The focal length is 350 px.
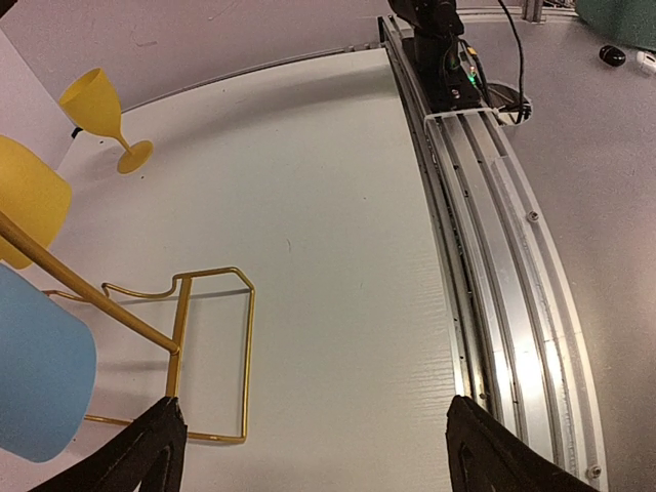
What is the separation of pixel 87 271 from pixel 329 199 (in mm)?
353

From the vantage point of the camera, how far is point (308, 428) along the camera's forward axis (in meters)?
0.264

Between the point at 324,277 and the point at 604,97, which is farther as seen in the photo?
the point at 604,97

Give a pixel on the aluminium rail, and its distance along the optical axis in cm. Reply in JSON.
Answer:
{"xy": [492, 267], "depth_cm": 29.1}

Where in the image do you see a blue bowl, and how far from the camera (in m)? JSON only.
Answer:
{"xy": [36, 369], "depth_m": 0.100}

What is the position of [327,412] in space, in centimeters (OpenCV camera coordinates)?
(0.8, 14.5, 26.9)

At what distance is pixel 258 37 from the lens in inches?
22.53

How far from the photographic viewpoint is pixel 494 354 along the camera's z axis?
253 mm

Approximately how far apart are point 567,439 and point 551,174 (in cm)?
27.1

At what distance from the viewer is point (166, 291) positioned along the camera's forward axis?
0.362 metres

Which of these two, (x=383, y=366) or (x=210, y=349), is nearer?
(x=383, y=366)

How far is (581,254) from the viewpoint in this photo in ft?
0.891

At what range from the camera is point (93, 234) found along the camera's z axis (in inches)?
17.96

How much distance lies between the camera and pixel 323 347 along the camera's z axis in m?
0.300

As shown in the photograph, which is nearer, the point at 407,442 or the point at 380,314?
the point at 407,442

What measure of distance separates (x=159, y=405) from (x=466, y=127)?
42.1cm

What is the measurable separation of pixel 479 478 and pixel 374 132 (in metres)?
0.408

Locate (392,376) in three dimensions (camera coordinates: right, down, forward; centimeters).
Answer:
(6.2, 11.5, 27.4)

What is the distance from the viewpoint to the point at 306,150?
43.4 cm
